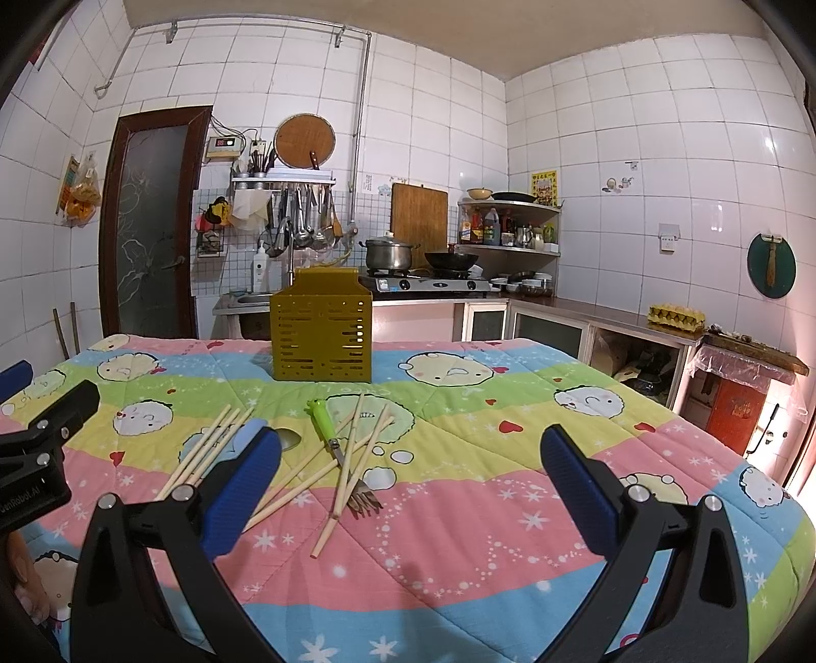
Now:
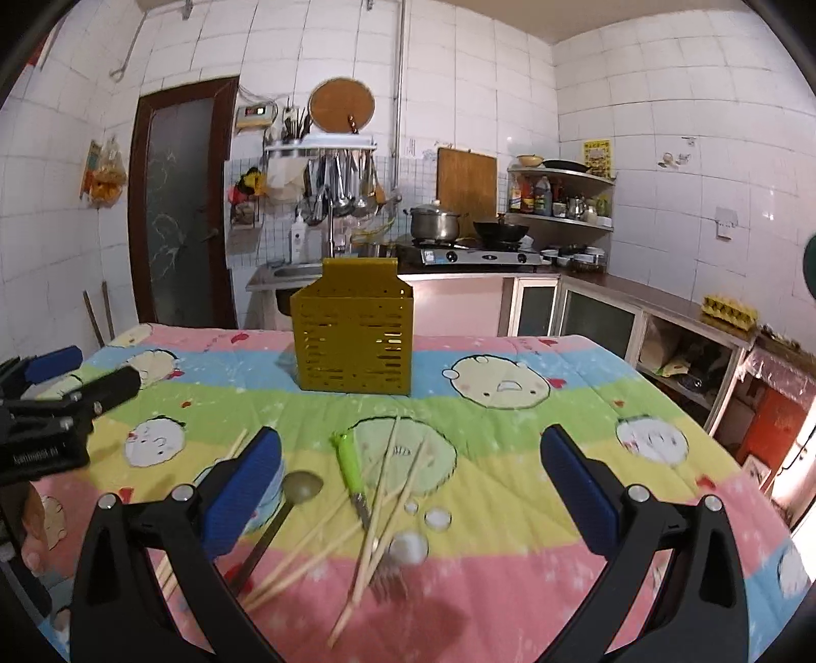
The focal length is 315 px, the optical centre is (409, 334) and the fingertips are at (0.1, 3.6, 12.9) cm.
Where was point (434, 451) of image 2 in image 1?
[394, 414]
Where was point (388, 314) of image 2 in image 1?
[353, 310]
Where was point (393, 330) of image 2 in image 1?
[357, 324]
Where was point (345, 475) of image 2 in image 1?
[320, 430]
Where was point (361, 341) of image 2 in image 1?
[329, 334]
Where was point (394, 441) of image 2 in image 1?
[360, 409]
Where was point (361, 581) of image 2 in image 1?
[340, 501]
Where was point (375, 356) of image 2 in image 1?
[341, 346]
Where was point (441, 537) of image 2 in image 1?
[407, 469]
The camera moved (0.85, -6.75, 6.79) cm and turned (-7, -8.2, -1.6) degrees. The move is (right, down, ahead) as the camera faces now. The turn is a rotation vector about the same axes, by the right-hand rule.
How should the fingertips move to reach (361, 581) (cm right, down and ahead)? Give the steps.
Same point in image 1: (340, 501)
Lens distortion: too large to triangulate
Estimated depth: about 16.0 cm
Right of the camera: about -3.1 cm
Down from the camera: about 16.4 cm
From the fingertips = (right, down, depth) - fingertips = (-3.1, 16.4, 16.0) - (0.1, 3.6, 12.9) = (-3.2, 12.8, 3.1) cm
Would closing now pinch that exact spot? no
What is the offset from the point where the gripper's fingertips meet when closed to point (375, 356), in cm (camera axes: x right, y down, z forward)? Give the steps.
Same point in image 1: (341, 346)
Lens distortion: small
Without the rotation = (341, 346) rotated by (7, 8.2, 1.6) degrees = (387, 306)
Parallax in y = 306 - 356 = -50 px
Pixels from centre = 306 - 334 = -28 px
Depth = (focal length * move down - pixels from centre * move ahead) / parallax = (315 * (-6.75) - (-28) * 6.79) / (-50) = (-2126.25 - (-190.12)) / (-50) = -1936.13 / (-50) = 38.7 cm
Right of the camera = (x - centre x) * depth / focal length = (375 - 409) * 38.7 / 315 = -4.2 cm
Down from the camera = (y - centre y) * depth / focal length = (356 - 334) * 38.7 / 315 = 2.7 cm
From the fingertips = (right, down, depth) - fingertips = (-4.2, 2.7, 38.7) - (0.1, 3.6, 12.9) = (-4.3, -0.9, 25.8) cm
Would closing now pinch that exact spot? no
